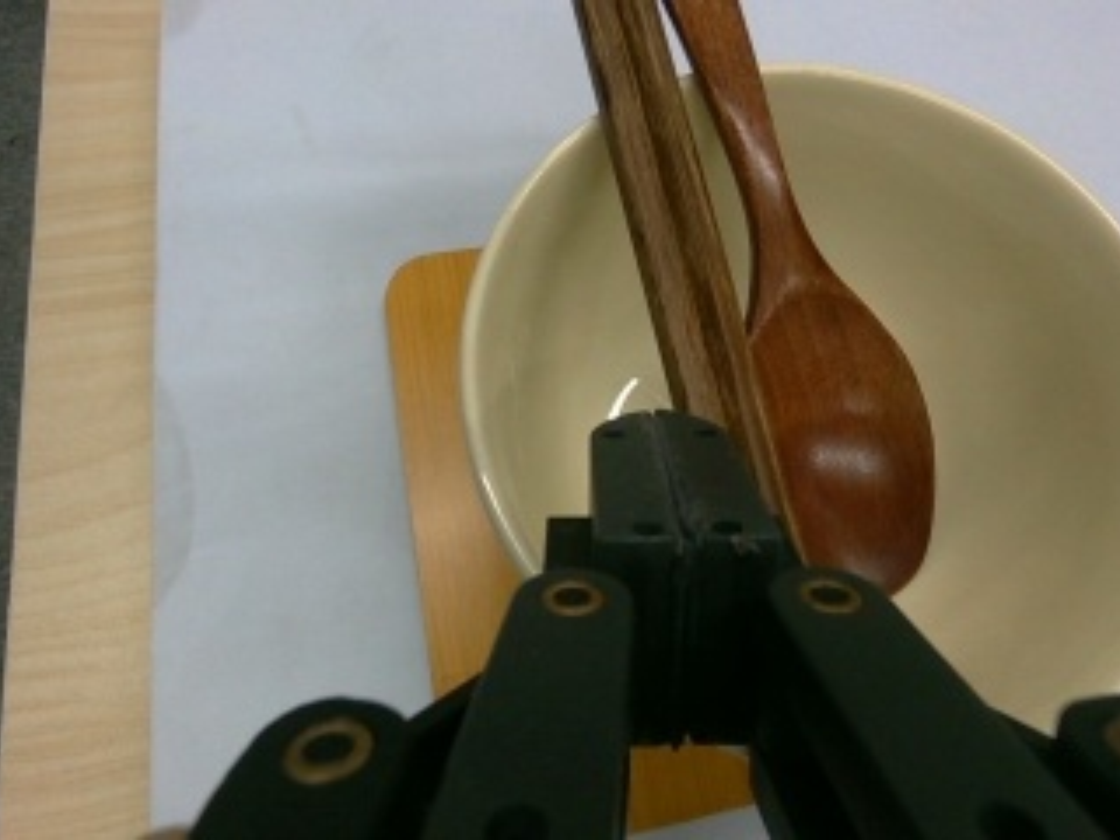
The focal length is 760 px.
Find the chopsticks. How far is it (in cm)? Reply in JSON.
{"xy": [656, 194], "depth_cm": 11.0}
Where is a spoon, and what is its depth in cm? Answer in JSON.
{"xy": [827, 383], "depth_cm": 14.7}
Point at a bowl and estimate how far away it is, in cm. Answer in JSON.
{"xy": [1058, 351], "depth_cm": 14.4}
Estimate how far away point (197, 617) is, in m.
0.16
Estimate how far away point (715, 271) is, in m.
0.11
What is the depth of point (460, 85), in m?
0.22
